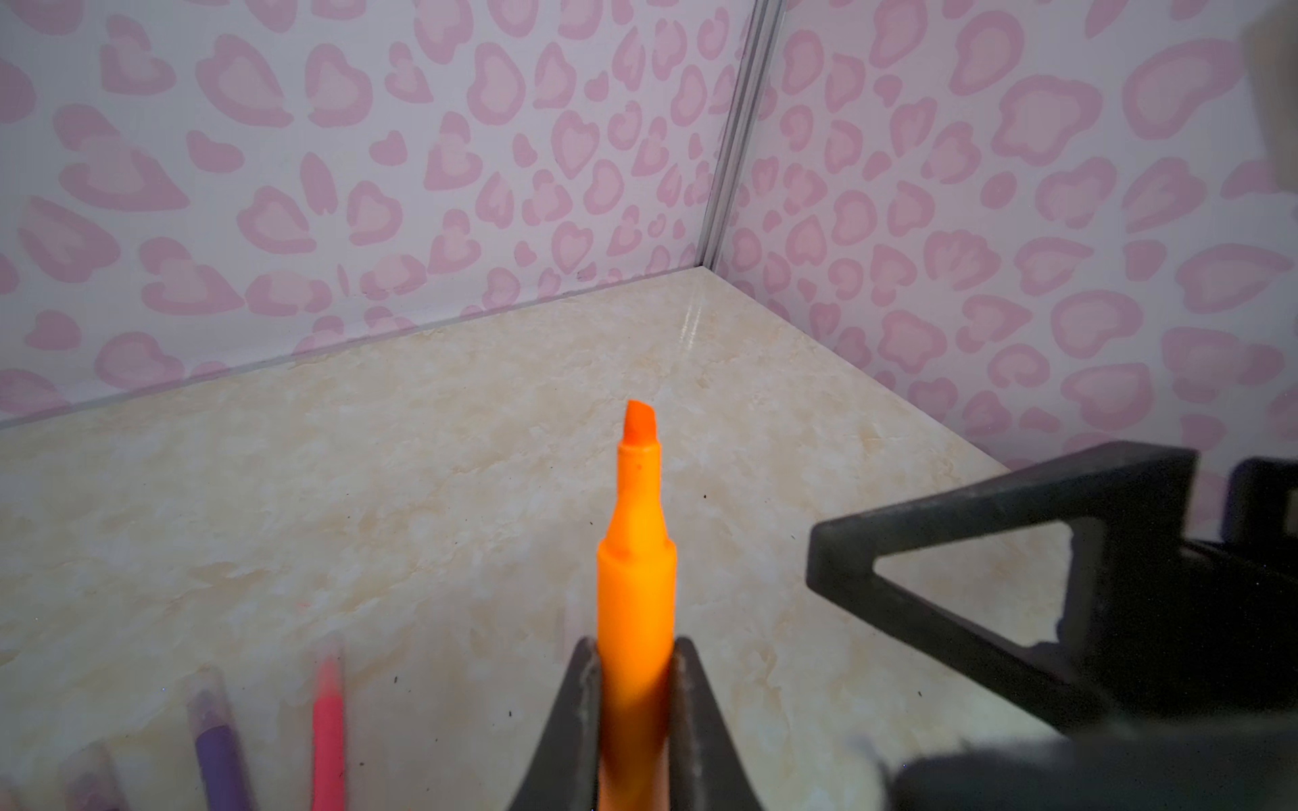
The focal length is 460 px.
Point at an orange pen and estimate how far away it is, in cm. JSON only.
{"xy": [637, 550], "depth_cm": 7.6}
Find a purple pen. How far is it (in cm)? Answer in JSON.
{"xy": [209, 707], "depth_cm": 27.0}
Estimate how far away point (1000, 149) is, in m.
0.52
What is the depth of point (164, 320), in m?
0.44
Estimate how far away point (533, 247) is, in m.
0.65
